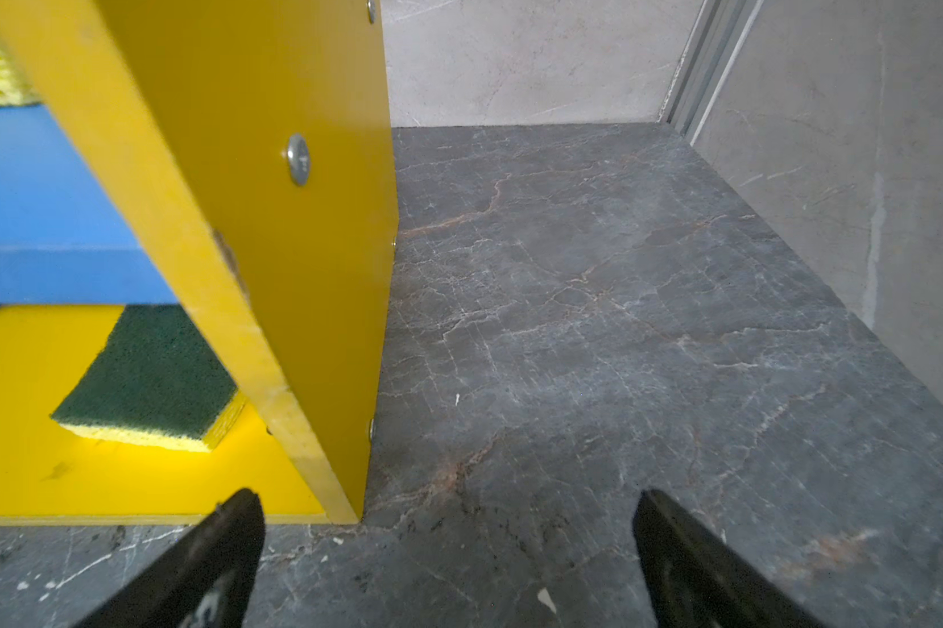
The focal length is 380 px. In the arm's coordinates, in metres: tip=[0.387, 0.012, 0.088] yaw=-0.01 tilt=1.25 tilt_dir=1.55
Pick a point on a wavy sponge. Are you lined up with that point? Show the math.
Wavy sponge: at (153, 394)
Where the gripper would land if lowered vertically: (440, 577)
Gap right in the picture ≈ -0.123 m
Gap up in the picture ≈ 0.055 m
Picture right, in the arm's axes = (cos(yaw), sin(yaw)) = (cos(-0.01), sin(-0.01)) = (1.000, -0.010)
Picture up, in the arm's axes = (-sin(yaw), cos(yaw)) = (0.010, 1.000)
Move = gap right × picture right + gap up × picture up = -0.123 × (1.000, -0.010) + 0.055 × (0.010, 1.000) = (-0.122, 0.056) m
Goal = tip + move = (0.387, 0.012) + (-0.122, 0.056) = (0.265, 0.068) m
Distance to move = √((-0.122)² + 0.056²) = 0.134 m
Lined up (within 0.02 m)? 0.134 ≥ 0.02, so no
